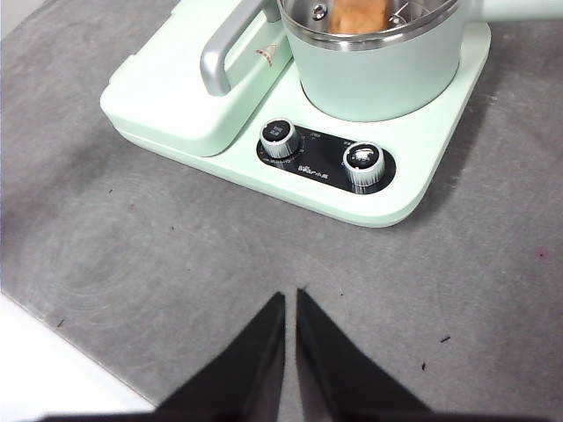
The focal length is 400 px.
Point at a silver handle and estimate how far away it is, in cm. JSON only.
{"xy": [212, 61], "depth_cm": 36.2}
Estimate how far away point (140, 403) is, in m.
0.341
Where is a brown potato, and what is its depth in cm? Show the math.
Pixel: (353, 17)
Opposite edges: (330, 17), (388, 17)
Size in the image = 388 − 330 = 58 px
True size ≈ 4.8 cm
Distance from the camera = focal length × true size / size in the image = 400 × 4.8 / 58 = 33.1 cm
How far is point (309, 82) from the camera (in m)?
0.364
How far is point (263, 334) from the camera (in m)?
0.093
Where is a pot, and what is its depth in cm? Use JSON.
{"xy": [374, 76], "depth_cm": 32.0}
